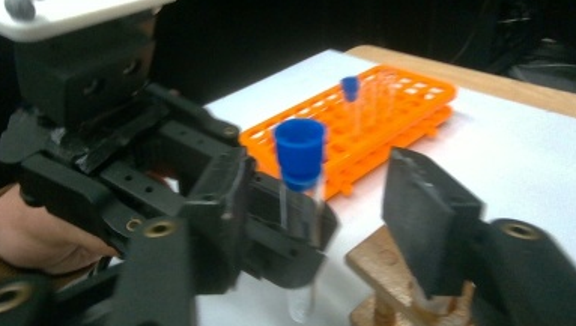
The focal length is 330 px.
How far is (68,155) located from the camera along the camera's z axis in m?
0.120

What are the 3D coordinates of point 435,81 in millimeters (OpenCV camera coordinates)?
(180, -99, 397)

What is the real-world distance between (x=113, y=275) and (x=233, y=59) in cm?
120.2

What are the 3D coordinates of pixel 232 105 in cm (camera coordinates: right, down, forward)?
(-9.2, -9.5, 53.9)

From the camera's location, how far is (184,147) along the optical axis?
0.144m

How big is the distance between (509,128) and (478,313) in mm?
385

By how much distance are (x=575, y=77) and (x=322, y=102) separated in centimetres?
174.1

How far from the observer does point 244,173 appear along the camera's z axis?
87 mm

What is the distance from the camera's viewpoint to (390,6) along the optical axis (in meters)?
1.495

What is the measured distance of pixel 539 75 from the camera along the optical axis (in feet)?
5.192

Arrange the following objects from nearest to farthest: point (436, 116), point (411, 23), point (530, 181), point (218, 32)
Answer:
point (530, 181) → point (436, 116) → point (218, 32) → point (411, 23)

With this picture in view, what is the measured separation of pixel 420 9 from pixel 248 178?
1620mm

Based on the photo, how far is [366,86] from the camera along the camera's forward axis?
1.378 ft

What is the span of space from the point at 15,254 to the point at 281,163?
0.528ft

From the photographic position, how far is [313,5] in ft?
4.583

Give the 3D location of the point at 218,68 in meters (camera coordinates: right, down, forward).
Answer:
(-0.246, -0.337, 1.149)

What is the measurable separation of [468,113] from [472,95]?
0.049m

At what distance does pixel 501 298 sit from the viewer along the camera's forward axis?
62mm

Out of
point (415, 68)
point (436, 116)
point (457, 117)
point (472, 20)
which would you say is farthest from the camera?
point (472, 20)

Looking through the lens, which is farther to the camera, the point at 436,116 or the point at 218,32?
the point at 218,32

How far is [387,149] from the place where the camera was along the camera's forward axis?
1.168ft

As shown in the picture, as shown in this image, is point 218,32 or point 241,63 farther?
point 241,63

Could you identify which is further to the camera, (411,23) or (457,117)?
(411,23)
